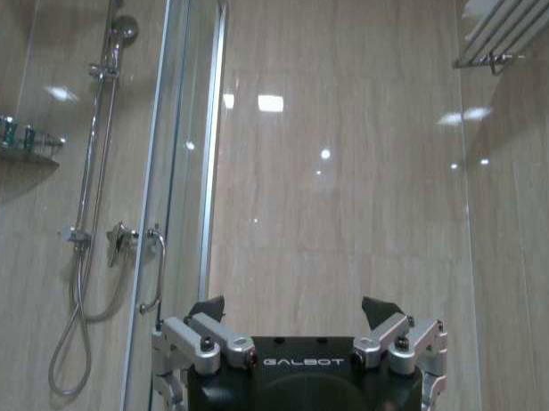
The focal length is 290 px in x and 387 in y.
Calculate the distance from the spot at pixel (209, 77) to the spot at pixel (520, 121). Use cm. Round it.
It's about 118 centimeters.
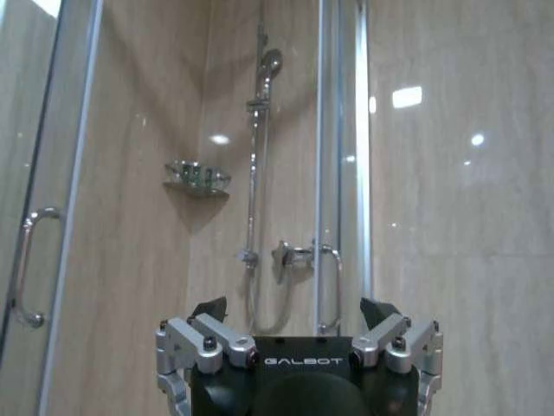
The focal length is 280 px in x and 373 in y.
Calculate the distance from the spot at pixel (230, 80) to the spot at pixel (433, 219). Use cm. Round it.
It's about 110 centimeters.
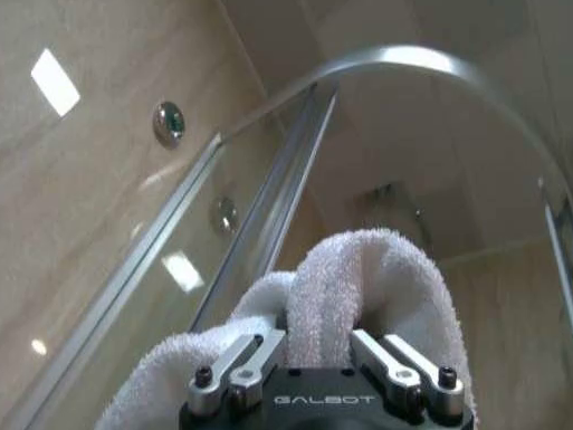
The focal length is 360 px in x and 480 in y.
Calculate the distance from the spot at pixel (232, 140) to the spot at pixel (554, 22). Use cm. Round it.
It's about 100 centimeters.
